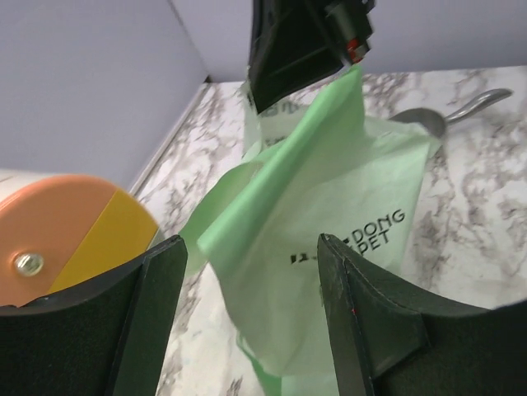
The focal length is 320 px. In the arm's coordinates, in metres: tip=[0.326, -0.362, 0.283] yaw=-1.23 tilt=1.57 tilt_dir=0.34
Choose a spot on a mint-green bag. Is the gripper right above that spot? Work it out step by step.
Mint-green bag: at (342, 177)
Going straight down, the gripper lands at: (250, 242)
Gap right in the image ≈ 0.047 m
Gap up in the image ≈ 0.037 m
Image right, in the arm's axes = (cos(yaw), sin(yaw)) = (cos(-1.23), sin(-1.23)) = (0.334, -0.942)
Image up, in the arm's axes = (-sin(yaw), cos(yaw)) = (0.942, 0.334)
Move = gap right × image right + gap up × image up = 0.047 × (0.334, -0.942) + 0.037 × (0.942, 0.334) = (0.051, -0.032) m
Target = tip + move = (0.326, -0.362) + (0.051, -0.032) = (0.377, -0.394) m
Distance to move = √(0.051² + (-0.032)²) = 0.060 m
Lined up (within 0.02 m)? 0.060 ≥ 0.02, so no
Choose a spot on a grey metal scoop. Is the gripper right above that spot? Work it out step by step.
Grey metal scoop: at (431, 119)
Going straight down, the gripper lands at: (250, 242)
Gap right in the image ≈ 0.190 m
Gap up in the image ≈ 0.303 m
Image right, in the arm's axes = (cos(yaw), sin(yaw)) = (cos(-1.23), sin(-1.23)) = (0.334, -0.942)
Image up, in the arm's axes = (-sin(yaw), cos(yaw)) = (0.942, 0.334)
Move = gap right × image right + gap up × image up = 0.190 × (0.334, -0.942) + 0.303 × (0.942, 0.334) = (0.349, -0.078) m
Target = tip + move = (0.326, -0.362) + (0.349, -0.078) = (0.675, -0.440) m
Distance to move = √(0.349² + (-0.078)²) = 0.358 m
Lined up (within 0.02 m)? 0.358 ≥ 0.02, so no
